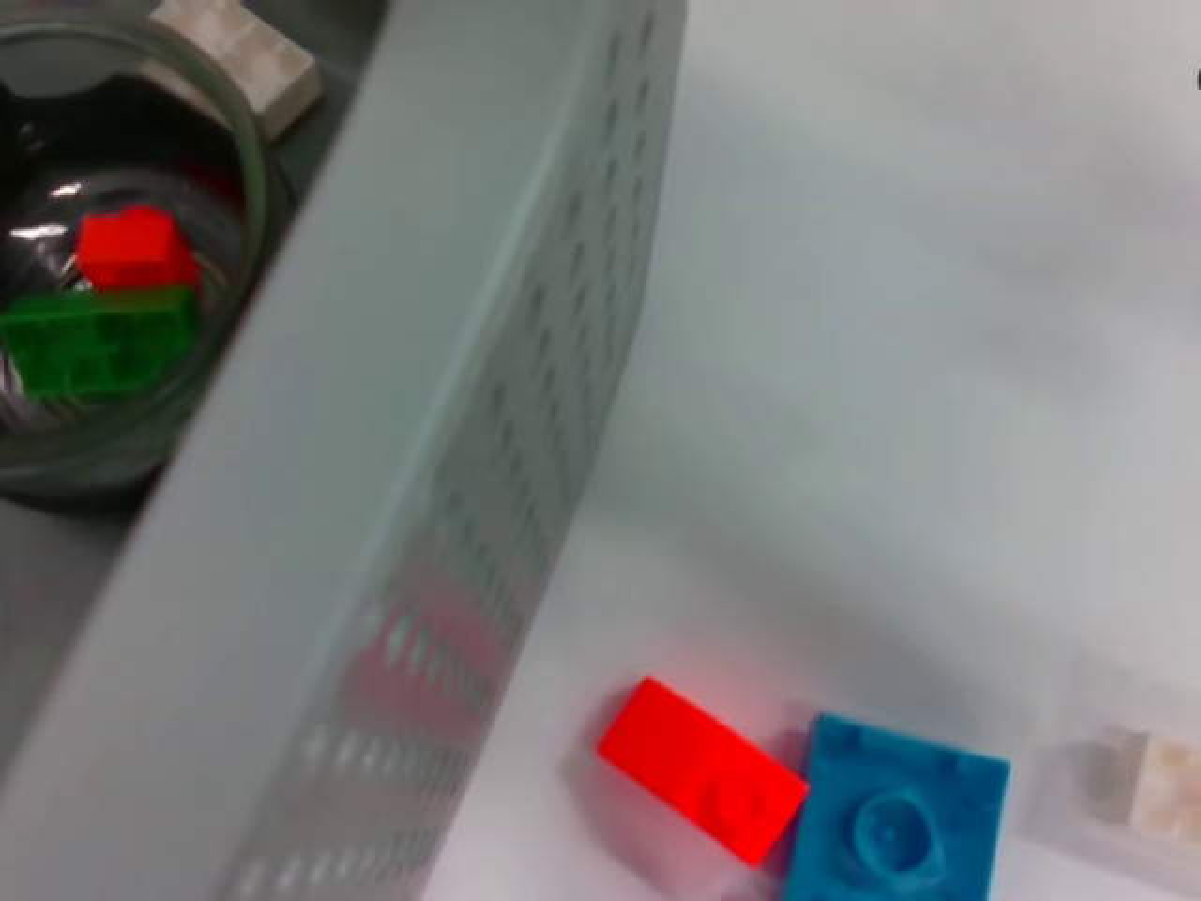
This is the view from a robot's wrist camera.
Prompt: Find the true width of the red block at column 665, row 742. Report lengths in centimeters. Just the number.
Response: 1.5

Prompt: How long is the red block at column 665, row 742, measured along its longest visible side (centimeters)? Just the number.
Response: 3.2

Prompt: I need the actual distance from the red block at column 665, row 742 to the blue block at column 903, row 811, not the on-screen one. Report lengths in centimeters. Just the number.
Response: 4.1

